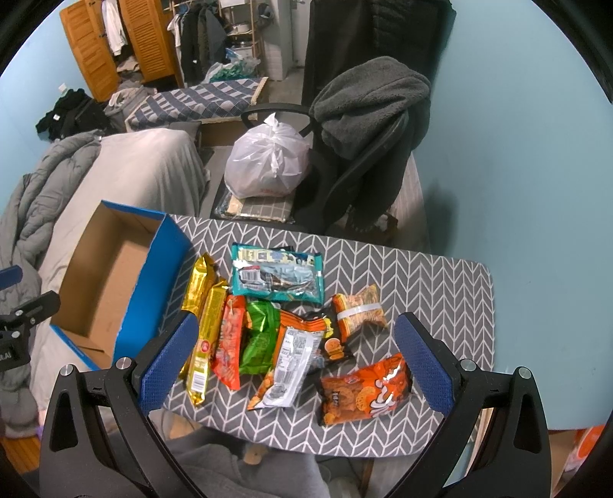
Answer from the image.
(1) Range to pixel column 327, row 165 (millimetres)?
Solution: 838 millimetres.
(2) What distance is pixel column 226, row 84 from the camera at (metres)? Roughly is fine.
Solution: 1.41 metres.
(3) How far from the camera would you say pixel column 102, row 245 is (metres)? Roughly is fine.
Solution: 0.42 metres.
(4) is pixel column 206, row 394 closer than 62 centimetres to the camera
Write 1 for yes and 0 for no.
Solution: 1
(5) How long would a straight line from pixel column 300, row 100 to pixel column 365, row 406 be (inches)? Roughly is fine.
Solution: 87 inches.
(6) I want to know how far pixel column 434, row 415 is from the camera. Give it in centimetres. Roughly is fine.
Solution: 28 centimetres.
